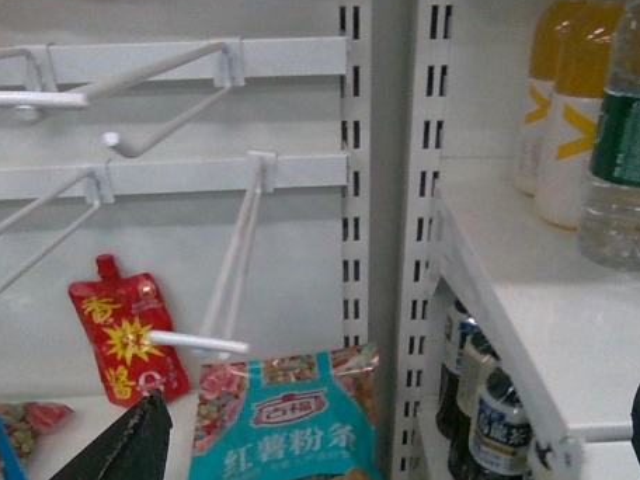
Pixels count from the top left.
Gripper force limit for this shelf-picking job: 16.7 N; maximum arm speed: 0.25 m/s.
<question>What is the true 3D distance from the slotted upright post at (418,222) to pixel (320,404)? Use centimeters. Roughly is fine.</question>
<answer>21</answer>
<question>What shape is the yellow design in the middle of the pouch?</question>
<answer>A spiky starburst</answer>
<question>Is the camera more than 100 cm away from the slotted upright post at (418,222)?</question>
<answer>no</answer>
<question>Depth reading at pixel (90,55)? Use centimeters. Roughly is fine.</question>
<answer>47</answer>
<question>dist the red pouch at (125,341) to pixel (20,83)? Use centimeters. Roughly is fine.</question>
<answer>27</answer>
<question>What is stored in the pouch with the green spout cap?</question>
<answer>The pouch's spout cap is red, not green, and its contents can't be seen.</answer>
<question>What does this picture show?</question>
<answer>It shows white store shelving with metal display hooks, a red pouch and a teal bag on the left, and bottles on shelves to the right.</answer>
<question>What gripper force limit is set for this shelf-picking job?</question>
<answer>The gripper force limit is 16.7 N.</answer>
